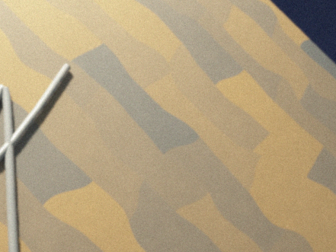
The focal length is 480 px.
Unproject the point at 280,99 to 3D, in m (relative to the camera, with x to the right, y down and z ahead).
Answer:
(0.108, -0.026, 0.463)

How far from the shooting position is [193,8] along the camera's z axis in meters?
0.469

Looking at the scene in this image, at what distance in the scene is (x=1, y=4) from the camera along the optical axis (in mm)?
377

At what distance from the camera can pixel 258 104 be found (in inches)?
17.62

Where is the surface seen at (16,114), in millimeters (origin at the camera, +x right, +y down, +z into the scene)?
(-109, -9, 340)

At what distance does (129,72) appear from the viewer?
0.401 metres

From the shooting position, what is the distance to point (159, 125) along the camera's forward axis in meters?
0.389

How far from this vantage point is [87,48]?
0.394m

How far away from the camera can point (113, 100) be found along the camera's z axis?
381mm

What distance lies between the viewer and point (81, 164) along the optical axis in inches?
13.55

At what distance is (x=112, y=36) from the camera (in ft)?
1.347
